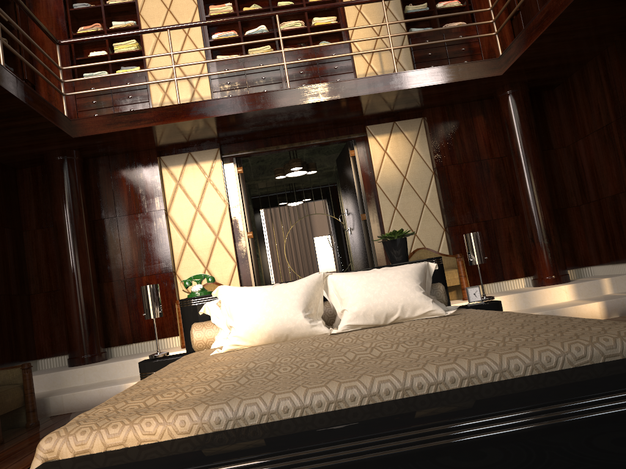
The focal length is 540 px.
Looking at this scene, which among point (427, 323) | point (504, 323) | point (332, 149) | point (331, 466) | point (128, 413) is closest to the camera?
point (331, 466)

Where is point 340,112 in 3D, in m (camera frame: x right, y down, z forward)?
(0.26, -1.16, 5.13)

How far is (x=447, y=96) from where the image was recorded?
5.20 meters

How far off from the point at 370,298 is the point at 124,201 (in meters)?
3.61

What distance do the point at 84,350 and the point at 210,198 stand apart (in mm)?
1805

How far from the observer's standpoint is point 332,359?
1.49 m

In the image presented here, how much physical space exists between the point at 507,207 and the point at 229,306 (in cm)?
378

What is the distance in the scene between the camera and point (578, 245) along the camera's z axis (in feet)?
17.6

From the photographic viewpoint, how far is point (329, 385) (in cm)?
120

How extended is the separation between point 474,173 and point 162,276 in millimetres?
3207

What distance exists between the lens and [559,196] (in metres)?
5.41

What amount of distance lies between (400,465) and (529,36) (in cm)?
417

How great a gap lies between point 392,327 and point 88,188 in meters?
4.07

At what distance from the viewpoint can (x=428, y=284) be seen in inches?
99.6

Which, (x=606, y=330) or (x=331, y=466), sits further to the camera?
(x=606, y=330)

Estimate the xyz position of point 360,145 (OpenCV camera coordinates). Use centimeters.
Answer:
(49, -93, 562)

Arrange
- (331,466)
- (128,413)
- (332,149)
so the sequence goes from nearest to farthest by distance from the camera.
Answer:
(331,466), (128,413), (332,149)

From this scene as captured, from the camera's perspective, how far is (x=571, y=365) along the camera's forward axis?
47.1 inches

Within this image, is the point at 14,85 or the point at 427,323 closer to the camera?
the point at 427,323

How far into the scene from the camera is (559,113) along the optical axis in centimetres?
549

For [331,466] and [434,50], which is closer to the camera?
[331,466]

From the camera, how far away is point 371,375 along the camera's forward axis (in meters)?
1.22

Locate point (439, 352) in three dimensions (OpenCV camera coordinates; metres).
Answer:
(0.32, 0.29, 1.35)
